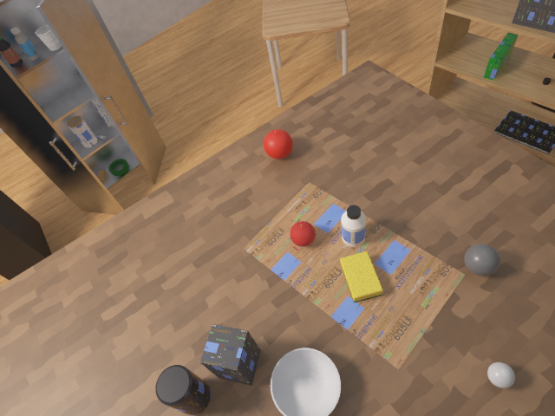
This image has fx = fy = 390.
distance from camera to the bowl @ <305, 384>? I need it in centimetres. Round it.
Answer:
76
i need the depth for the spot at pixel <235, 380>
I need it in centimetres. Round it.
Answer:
77
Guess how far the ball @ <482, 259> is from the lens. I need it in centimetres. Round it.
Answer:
79
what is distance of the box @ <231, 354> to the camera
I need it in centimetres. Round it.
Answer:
69
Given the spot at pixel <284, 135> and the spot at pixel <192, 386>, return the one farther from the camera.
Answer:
spot at pixel <284, 135>
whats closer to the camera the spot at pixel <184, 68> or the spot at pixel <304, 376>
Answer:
spot at pixel <304, 376>
